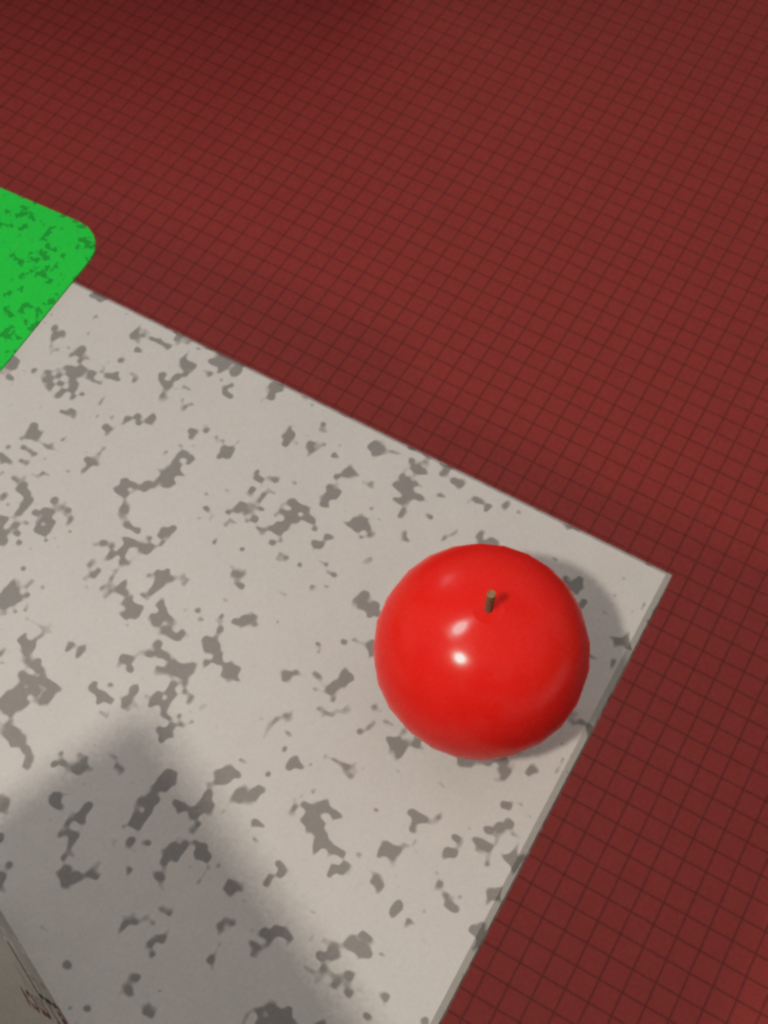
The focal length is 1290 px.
how far away is point 611,407 from the camera in this shot Answer: Roughly 160.1 centimetres
Please report the distance between the lens and point 457,532. Answer: Roughly 44.3 centimetres
Say the depth of point 514,633. Answer: Roughly 36.1 centimetres
Point 388,600 vs point 457,390: is the first one nearer the camera? Answer: Yes
